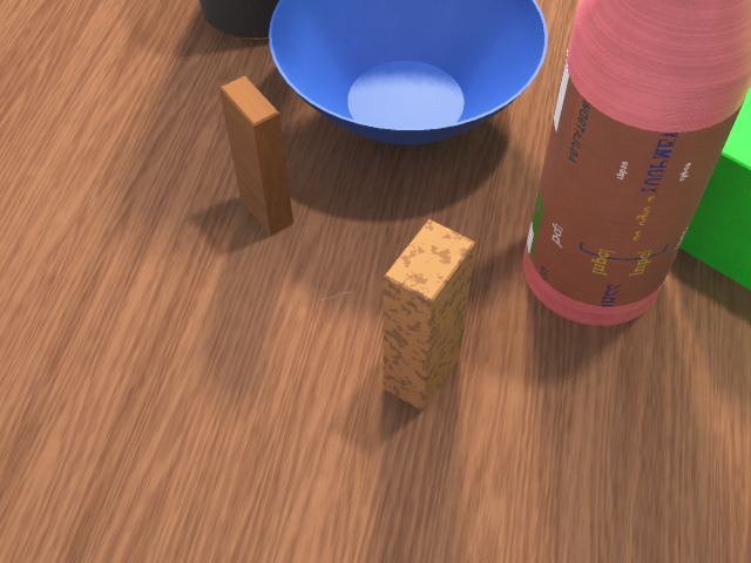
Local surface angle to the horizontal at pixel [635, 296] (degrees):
90 degrees
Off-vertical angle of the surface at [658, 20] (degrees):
24 degrees
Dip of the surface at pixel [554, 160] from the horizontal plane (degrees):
90 degrees
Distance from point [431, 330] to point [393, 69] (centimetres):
19.7 cm
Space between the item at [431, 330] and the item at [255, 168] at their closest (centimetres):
8.3 cm
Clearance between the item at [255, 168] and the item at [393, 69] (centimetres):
2.2 cm
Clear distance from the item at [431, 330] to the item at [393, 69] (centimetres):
7.0 cm
